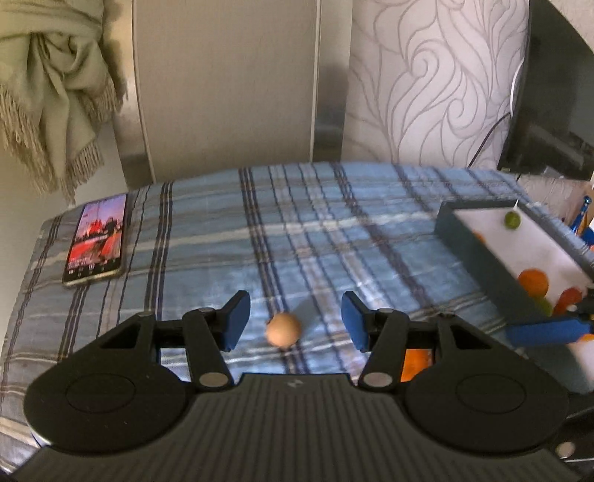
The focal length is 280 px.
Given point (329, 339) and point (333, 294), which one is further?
point (333, 294)

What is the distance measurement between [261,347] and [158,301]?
0.099 metres

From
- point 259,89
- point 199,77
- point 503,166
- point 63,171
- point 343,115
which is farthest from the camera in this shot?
point 503,166

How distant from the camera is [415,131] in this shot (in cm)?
54.5

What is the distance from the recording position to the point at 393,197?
0.364 m

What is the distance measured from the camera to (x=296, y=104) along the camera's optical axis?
418mm

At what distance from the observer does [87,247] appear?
25.0cm

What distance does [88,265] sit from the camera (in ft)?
0.752

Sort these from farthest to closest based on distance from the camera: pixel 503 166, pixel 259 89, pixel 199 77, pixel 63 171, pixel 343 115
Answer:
pixel 503 166 → pixel 343 115 → pixel 259 89 → pixel 199 77 → pixel 63 171

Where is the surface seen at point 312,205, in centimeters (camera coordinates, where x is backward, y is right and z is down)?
(-33.5, 2.0, -3.4)

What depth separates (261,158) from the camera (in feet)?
1.520

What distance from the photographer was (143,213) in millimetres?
308

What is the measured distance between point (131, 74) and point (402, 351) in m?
0.465

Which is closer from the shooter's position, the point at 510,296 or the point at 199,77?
the point at 510,296

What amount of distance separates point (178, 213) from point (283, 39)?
0.300 metres

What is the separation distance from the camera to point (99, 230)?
0.274 metres

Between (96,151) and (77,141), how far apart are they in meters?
0.039

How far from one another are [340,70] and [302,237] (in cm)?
29.0

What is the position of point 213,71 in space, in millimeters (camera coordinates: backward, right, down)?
(-358, -126, -246)

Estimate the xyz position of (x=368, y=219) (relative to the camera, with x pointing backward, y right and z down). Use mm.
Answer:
(-322, 85, -16)

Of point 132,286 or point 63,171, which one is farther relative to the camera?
point 63,171

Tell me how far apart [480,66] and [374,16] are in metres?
0.306

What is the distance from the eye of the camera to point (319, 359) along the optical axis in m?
0.181
